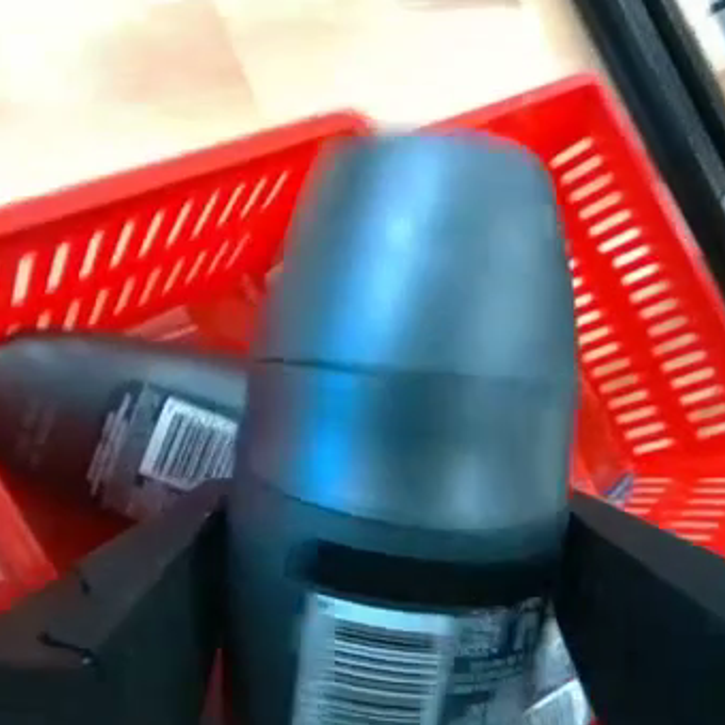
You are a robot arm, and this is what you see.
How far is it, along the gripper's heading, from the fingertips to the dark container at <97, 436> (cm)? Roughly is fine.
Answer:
3 cm
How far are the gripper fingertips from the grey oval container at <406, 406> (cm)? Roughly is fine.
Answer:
4 cm
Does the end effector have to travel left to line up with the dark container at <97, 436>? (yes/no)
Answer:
yes
